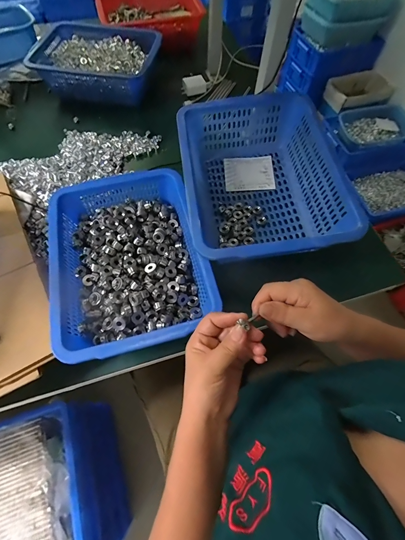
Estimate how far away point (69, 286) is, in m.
0.399
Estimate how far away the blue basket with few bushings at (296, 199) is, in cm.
51.4
